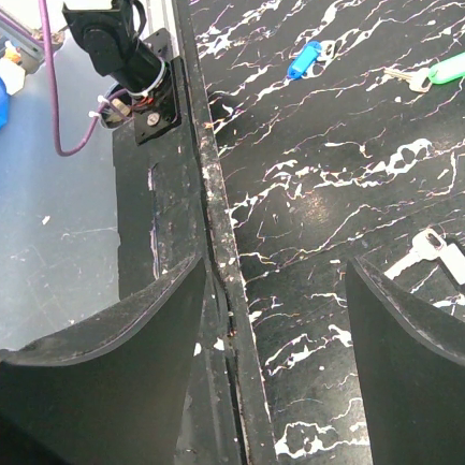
Operator: Toward which side of the image, left or right, must the green key @ (453,68) move to be horizontally centred?
(1) right (2) left
Robot: (2)
Operator: In the photo, does the bare silver key @ (418,78) need to be moved right or left to come in line with the stationary gripper?
(1) left (2) right
Robot: (1)
